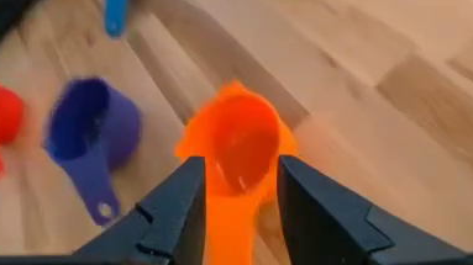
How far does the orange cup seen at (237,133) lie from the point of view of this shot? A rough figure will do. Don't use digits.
Three hundred twenty-three millimetres.
